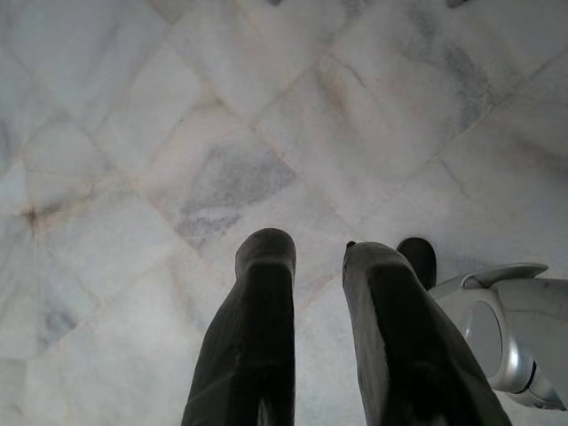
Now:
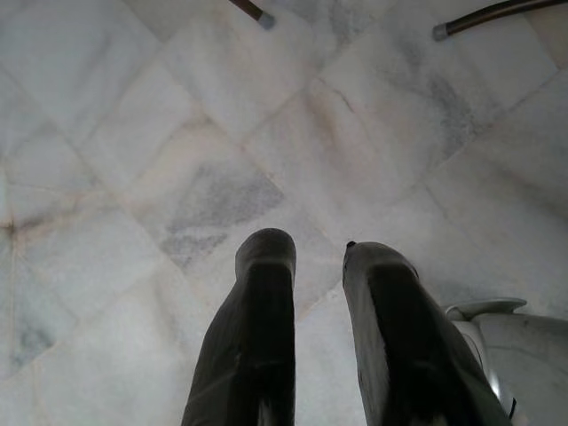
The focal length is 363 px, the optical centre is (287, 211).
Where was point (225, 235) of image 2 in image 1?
[239, 216]
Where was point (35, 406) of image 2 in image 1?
[63, 384]
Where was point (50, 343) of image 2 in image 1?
[73, 325]
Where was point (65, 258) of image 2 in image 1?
[84, 243]
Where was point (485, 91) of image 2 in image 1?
[503, 59]
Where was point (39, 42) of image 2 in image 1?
[50, 30]
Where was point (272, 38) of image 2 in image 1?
[280, 15]
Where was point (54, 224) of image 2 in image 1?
[72, 210]
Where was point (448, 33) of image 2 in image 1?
[463, 0]
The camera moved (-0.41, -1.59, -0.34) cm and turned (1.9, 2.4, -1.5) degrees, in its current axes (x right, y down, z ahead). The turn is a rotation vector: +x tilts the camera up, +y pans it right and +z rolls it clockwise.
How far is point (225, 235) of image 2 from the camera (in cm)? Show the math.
In image 1: (239, 216)
Lens distortion: small
With the camera's turn undone = (239, 216) rotated by (-1.9, -2.4, 1.5) degrees = (223, 227)
Disparity in y = 227 - 235 = -8 px, too small to triangulate
Depth ≈ 67.5 cm
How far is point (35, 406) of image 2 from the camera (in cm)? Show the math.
In image 1: (63, 384)
Lens distortion: small
With the camera's turn undone = (63, 384) rotated by (-1.9, -2.4, 1.5) degrees = (33, 398)
Disparity in y = 398 - 406 = -8 px, too small to triangulate
Depth ≈ 70.7 cm
